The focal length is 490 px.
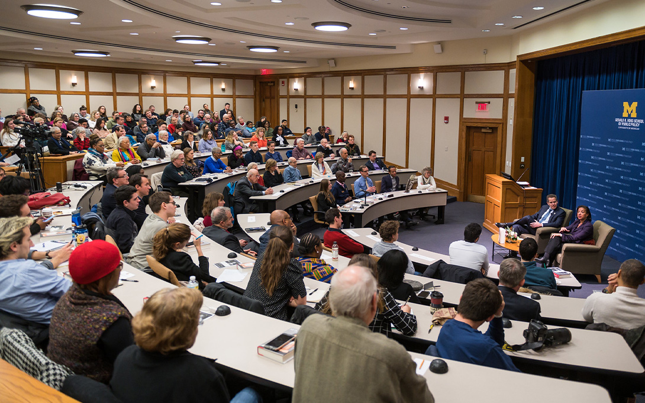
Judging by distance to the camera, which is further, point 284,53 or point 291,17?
point 284,53

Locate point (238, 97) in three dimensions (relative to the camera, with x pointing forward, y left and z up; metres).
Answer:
(19.69, 3.38, 4.18)

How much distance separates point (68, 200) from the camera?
21.6 ft

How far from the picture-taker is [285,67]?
17.8 metres

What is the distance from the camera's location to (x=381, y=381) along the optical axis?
1.66 metres

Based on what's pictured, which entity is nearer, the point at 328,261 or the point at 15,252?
the point at 15,252

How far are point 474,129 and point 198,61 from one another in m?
9.15

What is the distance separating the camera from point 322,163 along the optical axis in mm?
11391

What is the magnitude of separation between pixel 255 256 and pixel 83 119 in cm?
1040

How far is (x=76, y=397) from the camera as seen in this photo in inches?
75.0

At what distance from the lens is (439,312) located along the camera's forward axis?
339 cm

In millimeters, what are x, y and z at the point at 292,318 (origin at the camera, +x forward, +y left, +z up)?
(3158, 192, -750)

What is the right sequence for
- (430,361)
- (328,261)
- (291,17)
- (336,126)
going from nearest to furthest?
(430,361) → (328,261) → (291,17) → (336,126)

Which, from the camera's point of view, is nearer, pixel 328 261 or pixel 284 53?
pixel 328 261

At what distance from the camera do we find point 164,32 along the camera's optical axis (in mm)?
10484

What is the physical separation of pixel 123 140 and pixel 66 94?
7.28m

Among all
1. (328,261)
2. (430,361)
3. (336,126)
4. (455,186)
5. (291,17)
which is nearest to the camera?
(430,361)

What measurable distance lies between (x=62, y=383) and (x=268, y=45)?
11715 mm

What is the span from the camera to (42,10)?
7.61 m

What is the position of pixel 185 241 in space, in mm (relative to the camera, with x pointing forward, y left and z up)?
(3922, 1094, -317)

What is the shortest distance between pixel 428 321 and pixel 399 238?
5785 mm

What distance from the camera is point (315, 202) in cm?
913

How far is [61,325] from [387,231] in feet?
11.2
